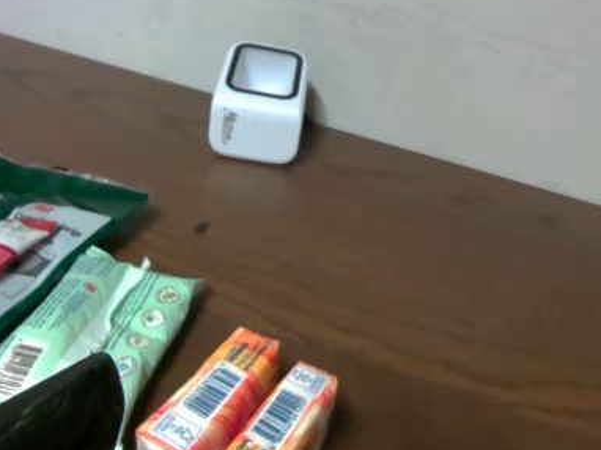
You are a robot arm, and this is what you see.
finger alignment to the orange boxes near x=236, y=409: left 0.057 m, then down 0.098 m
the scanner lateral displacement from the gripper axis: left 0.109 m
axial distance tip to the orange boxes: 0.090 m
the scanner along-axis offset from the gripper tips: 0.416 m
